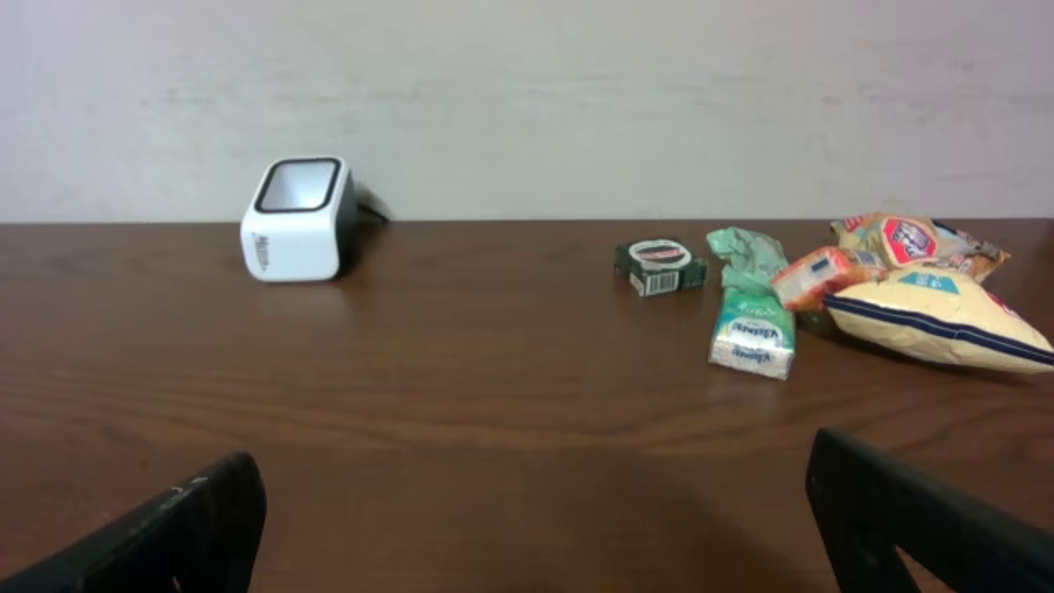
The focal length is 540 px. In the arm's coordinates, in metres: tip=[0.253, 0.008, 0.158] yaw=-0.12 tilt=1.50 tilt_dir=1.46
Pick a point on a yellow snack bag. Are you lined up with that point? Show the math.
Yellow snack bag: pixel (931, 317)
Going straight down, the gripper lands: below the picture
Offset right in the picture ≈ 0.255 m
Offset up in the picture ≈ 0.224 m
Picture right, in the arm's axes = (cos(yaw), sin(yaw)) = (cos(-0.12), sin(-0.12)) = (0.993, -0.120)
Picture up, in the arm's axes = (-sin(yaw), cos(yaw)) = (0.120, 0.993)
Move = offset right · picture right + offset up · picture up = 0.255 · (0.993, -0.120) + 0.224 · (0.120, 0.993) = (0.280, 0.192) m
New position = tip + move = (0.253, 0.008) + (0.280, 0.192) = (0.533, 0.200) m
Distance to move = √(0.280² + 0.192²) = 0.340 m
Lined up (within 0.02 m)? 0.340 ≥ 0.02, so no
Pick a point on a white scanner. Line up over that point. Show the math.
White scanner: pixel (297, 223)
Going straight down, the gripper lands: below the picture
Offset right in the picture ≈ -0.207 m
Offset up in the picture ≈ 0.379 m
Picture right, in the arm's axes = (cos(yaw), sin(yaw)) = (cos(-0.12), sin(-0.12)) = (0.993, -0.120)
Picture up, in the arm's axes = (-sin(yaw), cos(yaw)) = (0.120, 0.993)
Move = offset right · picture right + offset up · picture up = -0.207 · (0.993, -0.120) + 0.379 · (0.120, 0.993) = (-0.160, 0.401) m
New position = tip + move = (0.253, 0.008) + (-0.160, 0.401) = (0.093, 0.409) m
Distance to move = √((-0.160)² + 0.401²) = 0.432 m
Already lined up (within 0.02 m)? 0.432 ≥ 0.02, so no
